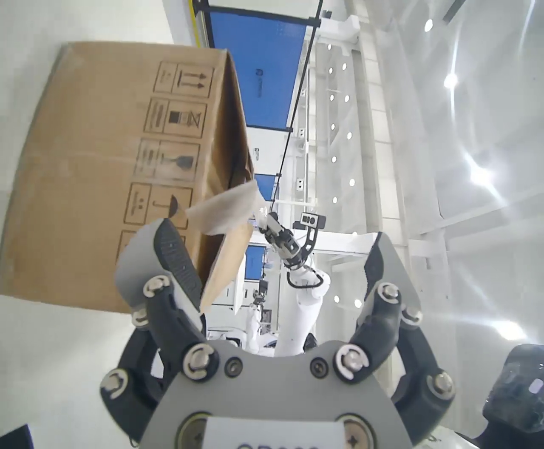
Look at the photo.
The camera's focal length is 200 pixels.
Where along the depth axis is the surface at (491, 132), counting from the camera? A rough figure will do. Tell me briefly.
Its depth is about 3.3 meters.

Is the distance from the camera to the surface at (380, 328) smaller than the distance from the camera to the box at (119, 169)?
Yes

Which is farther away in this picture, the surface at (113, 263) or the surface at (369, 46)? Tell me briefly.
I'd go with the surface at (369, 46).

The surface at (429, 173) or the surface at (477, 374): which one is nearer the camera? Tell me briefly.
The surface at (477, 374).

